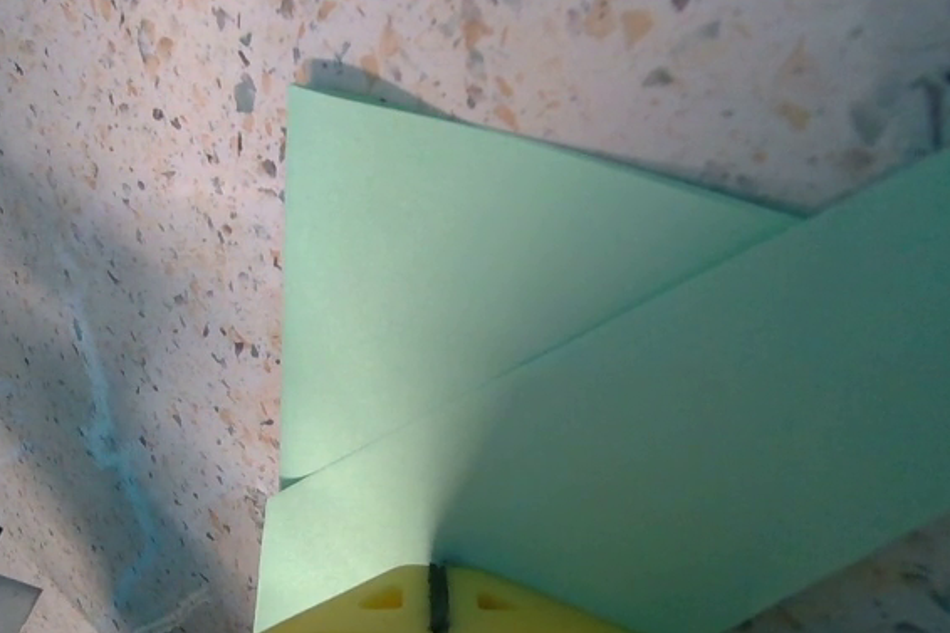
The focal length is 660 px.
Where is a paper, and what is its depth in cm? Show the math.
Pixel: (707, 452)
Endpoints: (586, 333), (733, 625)
Size in the image = √((733 − 586)² + (625 − 333)²) = 327 px
Physical size ≈ 3.3 cm
Depth = focal length × physical size / size in the image = 660 × 3.3 / 327 = 6.7 cm
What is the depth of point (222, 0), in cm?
8.4
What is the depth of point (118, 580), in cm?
18.6
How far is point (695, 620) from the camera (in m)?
0.069
